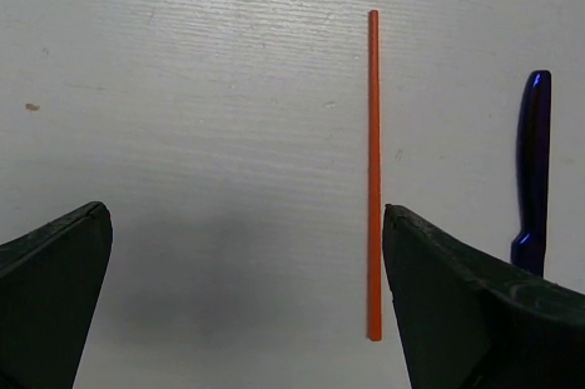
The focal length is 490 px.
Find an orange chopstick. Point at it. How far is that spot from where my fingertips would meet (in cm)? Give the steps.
Where the fingertips would meet: pixel (244, 213), depth ~ 14.9 cm
Orange chopstick: pixel (373, 181), depth ~ 27.7 cm
Ahead = object depth - fingertip depth = 27.7 - 14.9 = 12.8 cm
Right of the fingertips ~ 6.8 cm
Down from the fingertips ~ -0.4 cm
Straight-line distance = sqrt(ahead**2 + right**2 + down**2) = sqrt(12.8**2 + 6.8**2 + (-0.4)**2) = 14.5 cm
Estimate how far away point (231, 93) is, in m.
0.26
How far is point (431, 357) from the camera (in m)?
0.10
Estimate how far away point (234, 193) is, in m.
0.27
